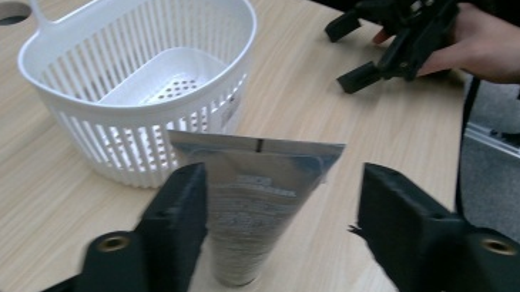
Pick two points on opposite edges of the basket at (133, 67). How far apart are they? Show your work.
Physical size: about 12.1 cm
Edge pixels: (39, 91), (241, 91)
Size in the image = 241 - 39 = 202 px
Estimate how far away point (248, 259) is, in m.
0.173
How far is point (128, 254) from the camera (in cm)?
6.2
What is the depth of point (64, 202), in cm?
23.5
